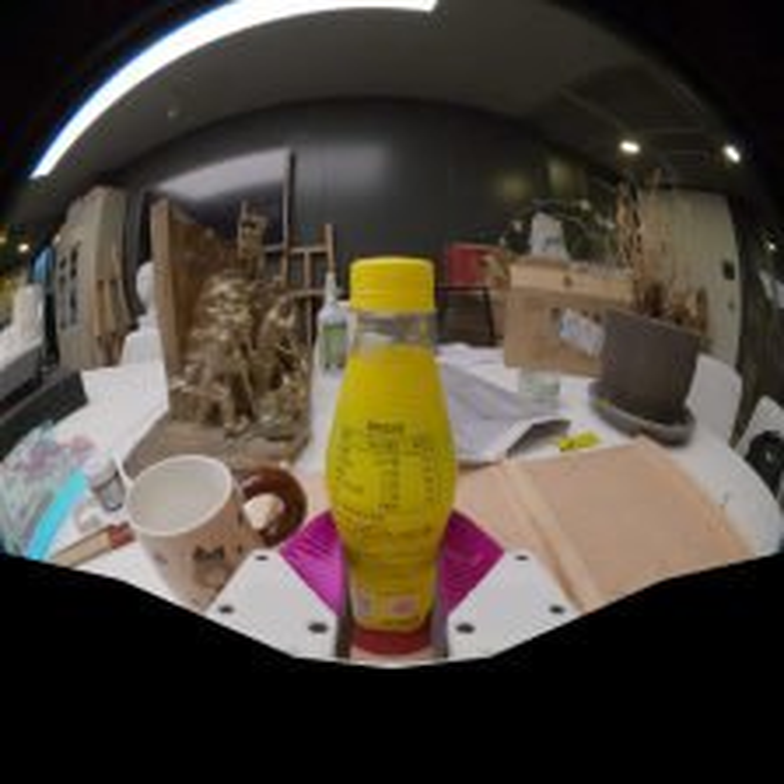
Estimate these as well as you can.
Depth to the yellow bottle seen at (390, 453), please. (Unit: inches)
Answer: approximately 4.0 inches
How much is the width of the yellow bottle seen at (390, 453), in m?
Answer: approximately 0.045 metres
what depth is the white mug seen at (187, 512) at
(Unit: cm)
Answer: approximately 18.3 centimetres
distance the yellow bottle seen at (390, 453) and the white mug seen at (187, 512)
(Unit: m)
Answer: approximately 0.193 metres
